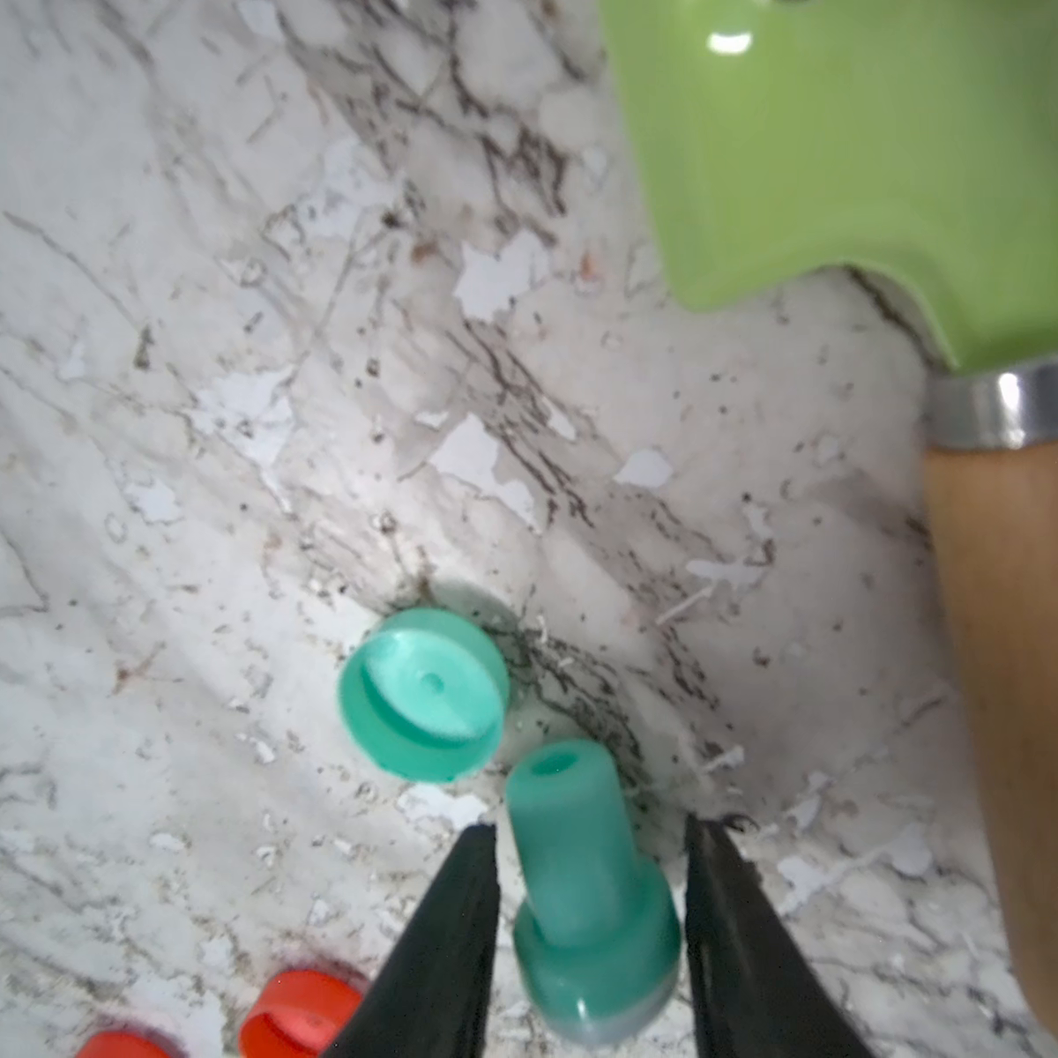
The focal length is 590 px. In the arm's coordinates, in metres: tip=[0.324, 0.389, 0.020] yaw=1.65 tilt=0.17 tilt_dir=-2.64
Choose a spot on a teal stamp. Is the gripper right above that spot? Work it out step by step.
Teal stamp: pixel (581, 878)
Where the gripper would land: (579, 863)
Offset right in the picture ~ 0.000 m
Offset up in the picture ~ 0.006 m (as if seen from straight overhead; perspective puts the point's pixel below the landing spot)
Picture right, in the arm's axes = (cos(yaw), sin(yaw)) = (cos(1.65), sin(1.65)) = (-0.079, 0.997)
Picture up, in the arm's axes = (-sin(yaw), cos(yaw)) = (-0.997, -0.079)
Move = offset right * picture right + offset up * picture up = 0.000 * (-0.079, 0.997) + 0.006 * (-0.997, -0.079) = (-0.006, 0.000) m
Goal = tip + move = (0.324, 0.389) + (-0.006, 0.000) = (0.318, 0.389) m
Distance to move = sqrt((-0.006)**2 + 0.000**2) = 0.006 m
Lined up (within 0.02 m)? 0.006 < 0.02, so yes
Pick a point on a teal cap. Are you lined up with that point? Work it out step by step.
Teal cap: pixel (425, 695)
Where the gripper would land: (579, 863)
Offset right in the picture ~ -0.026 m
Offset up in the picture ~ 0.022 m
Picture right, in the arm's axes = (cos(yaw), sin(yaw)) = (cos(1.65), sin(1.65)) = (-0.079, 0.997)
Picture up, in the arm's axes = (-sin(yaw), cos(yaw)) = (-0.997, -0.079)
Move = offset right * picture right + offset up * picture up = -0.026 * (-0.079, 0.997) + 0.022 * (-0.997, -0.079) = (-0.020, -0.028) m
Goal = tip + move = (0.324, 0.389) + (-0.020, -0.028) = (0.304, 0.361) m
Distance to move = sqrt((-0.020)**2 + (-0.028)**2) = 0.034 m
Lined up (within 0.02 m)? 0.034 >= 0.02, so no
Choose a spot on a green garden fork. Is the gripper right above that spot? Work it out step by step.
Green garden fork: pixel (961, 137)
Where the gripper would land: (579, 863)
Offset right in the picture ~ 0.040 m
Offset up in the picture ~ 0.095 m
Picture right, in the arm's axes = (cos(yaw), sin(yaw)) = (cos(1.65), sin(1.65)) = (-0.079, 0.997)
Picture up, in the arm's axes = (-sin(yaw), cos(yaw)) = (-0.997, -0.079)
Move = offset right * picture right + offset up * picture up = 0.040 * (-0.079, 0.997) + 0.095 * (-0.997, -0.079) = (-0.098, 0.032) m
Goal = tip + move = (0.324, 0.389) + (-0.098, 0.032) = (0.226, 0.421) m
Distance to move = sqrt((-0.098)**2 + 0.032**2) = 0.103 m
Lined up (within 0.02 m)? 0.103 >= 0.02, so no
